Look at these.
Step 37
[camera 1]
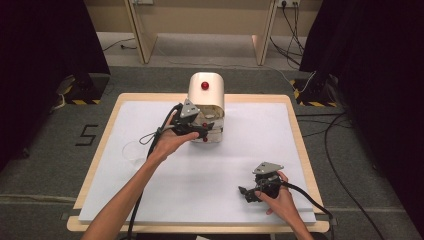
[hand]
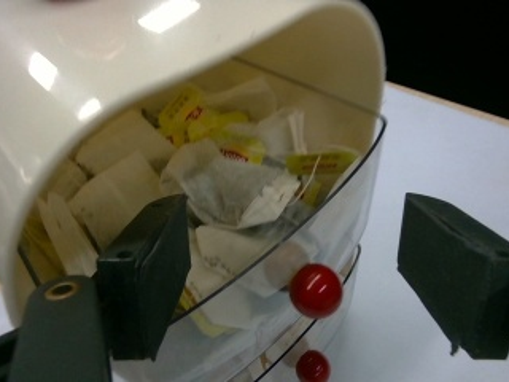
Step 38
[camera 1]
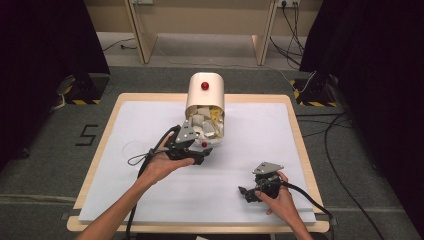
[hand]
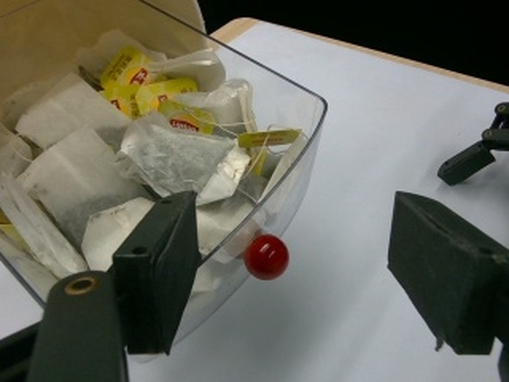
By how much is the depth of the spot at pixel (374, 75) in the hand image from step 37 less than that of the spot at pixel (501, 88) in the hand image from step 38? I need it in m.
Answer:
0.242 m
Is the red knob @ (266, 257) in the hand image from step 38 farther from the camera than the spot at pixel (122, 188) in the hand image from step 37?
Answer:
No
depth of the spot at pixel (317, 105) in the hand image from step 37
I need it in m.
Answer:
Around 0.151 m
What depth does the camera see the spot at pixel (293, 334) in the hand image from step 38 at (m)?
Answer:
Around 0.231 m
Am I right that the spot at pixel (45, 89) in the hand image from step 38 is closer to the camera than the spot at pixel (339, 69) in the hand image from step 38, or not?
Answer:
Yes
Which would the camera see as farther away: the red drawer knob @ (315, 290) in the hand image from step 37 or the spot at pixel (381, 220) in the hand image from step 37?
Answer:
The spot at pixel (381, 220) in the hand image from step 37
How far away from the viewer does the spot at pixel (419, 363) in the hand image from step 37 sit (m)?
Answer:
Around 0.215 m
